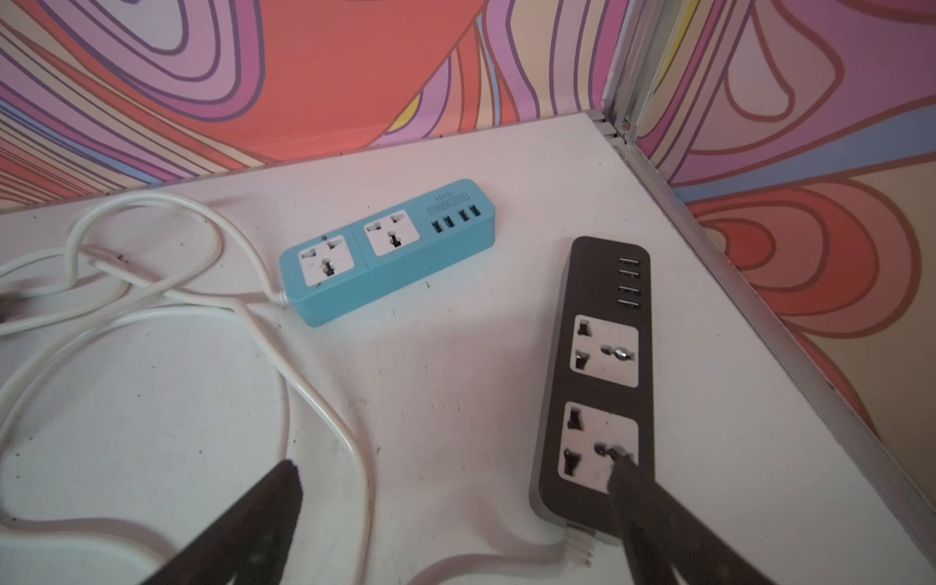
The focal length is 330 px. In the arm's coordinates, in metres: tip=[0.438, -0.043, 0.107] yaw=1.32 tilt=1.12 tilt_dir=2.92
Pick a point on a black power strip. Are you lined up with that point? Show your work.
Black power strip: at (597, 376)
Where the gripper would land if lowered straight down: (462, 517)
Offset right in the picture ≈ 0.077 m
Offset up in the picture ≈ 0.061 m
Picture right, in the arm's axes = (cos(yaw), sin(yaw)) = (cos(1.32), sin(1.32)) = (0.248, 0.969)
Picture up, in the arm's axes = (-sin(yaw), cos(yaw)) = (-0.969, 0.248)
Move = offset right × picture right + offset up × picture up = 0.077 × (0.248, 0.969) + 0.061 × (-0.969, 0.248) = (-0.040, 0.090) m
Goal = tip + move = (0.438, -0.043) + (-0.040, 0.090) = (0.398, 0.047) m
Length of the move = √((-0.040)² + 0.090²) = 0.098 m
Lined up (within 0.02 m)? 0.098 ≥ 0.02, so no
